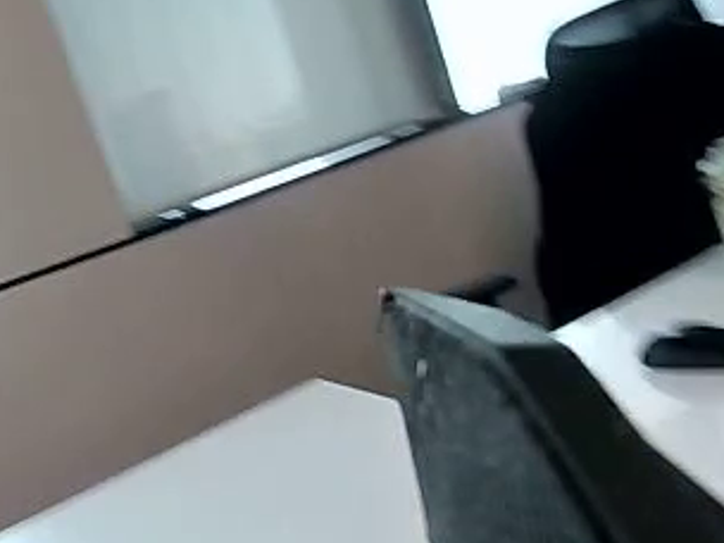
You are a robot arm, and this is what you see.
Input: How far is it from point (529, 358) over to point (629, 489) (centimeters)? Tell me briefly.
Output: Straight-line distance, point (529, 358) to point (629, 489): 1.6 cm.
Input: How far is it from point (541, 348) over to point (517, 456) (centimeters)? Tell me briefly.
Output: Straight-line distance, point (541, 348) to point (517, 456): 1.3 cm.
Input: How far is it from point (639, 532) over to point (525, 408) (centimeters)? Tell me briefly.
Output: Straight-line distance, point (639, 532) to point (525, 408): 1.3 cm.
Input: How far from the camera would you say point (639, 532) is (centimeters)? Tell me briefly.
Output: The camera sees point (639, 532) at a depth of 6.2 cm.
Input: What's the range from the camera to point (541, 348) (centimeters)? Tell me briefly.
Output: Point (541, 348) appears at a camera distance of 7.9 cm.
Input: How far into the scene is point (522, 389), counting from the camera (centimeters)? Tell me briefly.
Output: From the lens, point (522, 389) is about 7.3 cm away.
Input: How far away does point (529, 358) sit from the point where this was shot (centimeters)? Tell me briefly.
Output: Point (529, 358) appears at a camera distance of 7.7 cm.
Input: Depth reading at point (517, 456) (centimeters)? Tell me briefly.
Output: From where the picture was taken, point (517, 456) is about 7.1 cm away.
